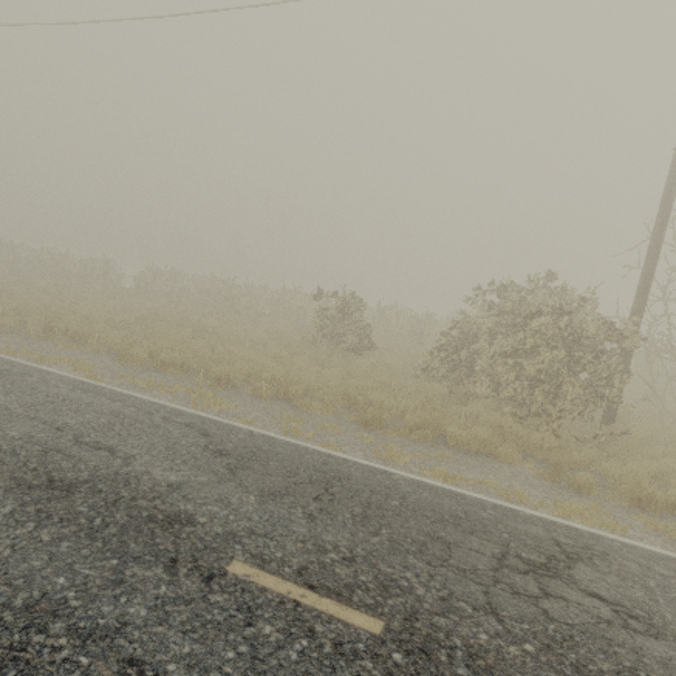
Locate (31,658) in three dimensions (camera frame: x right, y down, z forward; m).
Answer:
(-2.12, 2.22, 3.19)

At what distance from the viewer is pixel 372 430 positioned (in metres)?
9.93

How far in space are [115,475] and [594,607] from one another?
5.46 meters

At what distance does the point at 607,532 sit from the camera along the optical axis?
674cm

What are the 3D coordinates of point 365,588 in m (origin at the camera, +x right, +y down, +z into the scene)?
(0.26, 2.36, 4.51)

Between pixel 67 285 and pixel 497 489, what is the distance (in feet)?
75.5

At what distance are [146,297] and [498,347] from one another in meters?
16.1

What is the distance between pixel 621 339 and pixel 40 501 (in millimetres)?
10638

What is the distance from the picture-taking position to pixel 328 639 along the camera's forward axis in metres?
3.80

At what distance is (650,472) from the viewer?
9.01m

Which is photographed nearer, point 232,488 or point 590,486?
point 232,488

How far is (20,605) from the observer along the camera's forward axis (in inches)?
143

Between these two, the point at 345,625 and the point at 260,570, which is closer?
the point at 345,625

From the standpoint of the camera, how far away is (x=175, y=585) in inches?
162

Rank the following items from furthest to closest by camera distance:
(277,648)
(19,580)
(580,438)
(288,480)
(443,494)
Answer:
(580,438) > (443,494) > (288,480) > (19,580) > (277,648)

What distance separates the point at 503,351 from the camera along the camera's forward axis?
12297mm

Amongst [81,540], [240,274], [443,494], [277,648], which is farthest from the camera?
[240,274]

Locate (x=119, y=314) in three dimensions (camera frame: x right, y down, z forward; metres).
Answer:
(-7.78, -0.78, 17.36)

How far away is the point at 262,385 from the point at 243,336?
627 centimetres
